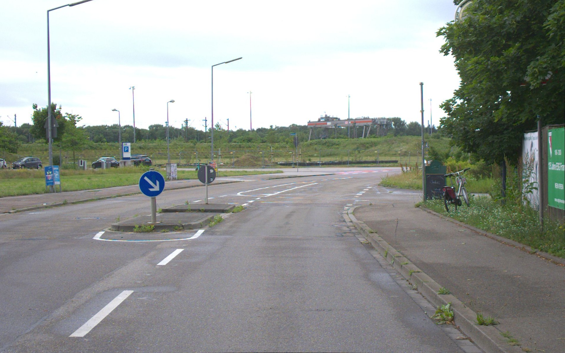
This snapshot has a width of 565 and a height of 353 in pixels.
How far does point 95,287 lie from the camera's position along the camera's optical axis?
12.2 meters

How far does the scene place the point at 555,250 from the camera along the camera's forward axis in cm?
1431

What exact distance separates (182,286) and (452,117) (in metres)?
13.0

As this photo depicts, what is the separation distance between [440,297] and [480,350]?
8.21 feet

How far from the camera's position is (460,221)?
22.5 metres

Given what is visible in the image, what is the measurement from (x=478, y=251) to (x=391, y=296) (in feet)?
14.5

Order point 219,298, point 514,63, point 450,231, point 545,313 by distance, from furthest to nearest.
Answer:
point 450,231
point 514,63
point 219,298
point 545,313

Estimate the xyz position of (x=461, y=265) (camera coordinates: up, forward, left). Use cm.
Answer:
(-126, 1375, -247)

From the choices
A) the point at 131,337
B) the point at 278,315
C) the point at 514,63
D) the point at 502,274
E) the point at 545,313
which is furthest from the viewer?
the point at 514,63

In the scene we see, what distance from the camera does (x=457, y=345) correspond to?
344 inches

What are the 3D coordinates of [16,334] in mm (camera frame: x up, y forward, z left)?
(-1419, 8899, 2335)

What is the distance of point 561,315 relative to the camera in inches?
366

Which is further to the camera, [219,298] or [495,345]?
[219,298]

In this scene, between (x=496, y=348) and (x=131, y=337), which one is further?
(x=131, y=337)

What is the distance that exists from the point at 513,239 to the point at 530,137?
6.84 m

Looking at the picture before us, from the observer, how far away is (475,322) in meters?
9.10

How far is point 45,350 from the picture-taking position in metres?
8.18

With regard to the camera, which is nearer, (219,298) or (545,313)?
(545,313)

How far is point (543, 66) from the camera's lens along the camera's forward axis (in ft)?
53.3

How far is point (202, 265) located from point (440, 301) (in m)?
5.15

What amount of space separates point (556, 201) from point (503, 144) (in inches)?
130

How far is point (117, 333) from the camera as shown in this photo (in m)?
9.00

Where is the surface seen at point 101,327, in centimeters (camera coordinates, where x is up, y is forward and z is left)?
(-142, 936, 166)
